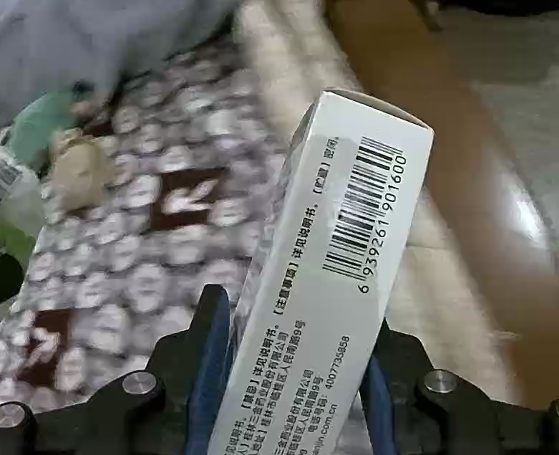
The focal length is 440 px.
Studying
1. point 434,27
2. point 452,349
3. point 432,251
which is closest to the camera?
point 452,349

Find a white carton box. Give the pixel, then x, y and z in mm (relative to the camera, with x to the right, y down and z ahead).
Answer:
[318,302], at (8, 15, 88)

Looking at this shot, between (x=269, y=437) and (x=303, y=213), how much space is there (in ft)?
0.159

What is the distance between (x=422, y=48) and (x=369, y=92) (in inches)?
2.36

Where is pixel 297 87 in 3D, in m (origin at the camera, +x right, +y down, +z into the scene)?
(0.010, -0.079, 0.241)

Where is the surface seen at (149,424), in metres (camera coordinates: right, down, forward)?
(-0.024, 0.037, 0.073)

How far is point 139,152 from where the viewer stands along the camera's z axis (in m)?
0.334

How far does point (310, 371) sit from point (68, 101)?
1.210 feet

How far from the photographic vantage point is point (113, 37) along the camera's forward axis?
307 mm

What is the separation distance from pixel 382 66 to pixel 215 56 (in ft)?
0.478

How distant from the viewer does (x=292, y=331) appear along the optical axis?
0.087 meters

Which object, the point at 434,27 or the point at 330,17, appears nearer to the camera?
the point at 330,17

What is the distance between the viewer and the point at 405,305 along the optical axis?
16.6cm

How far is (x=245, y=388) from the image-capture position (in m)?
0.087

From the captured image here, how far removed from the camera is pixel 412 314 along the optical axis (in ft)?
0.539

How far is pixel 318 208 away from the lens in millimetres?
89

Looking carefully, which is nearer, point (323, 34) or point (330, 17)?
point (323, 34)

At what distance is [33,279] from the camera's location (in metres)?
0.310
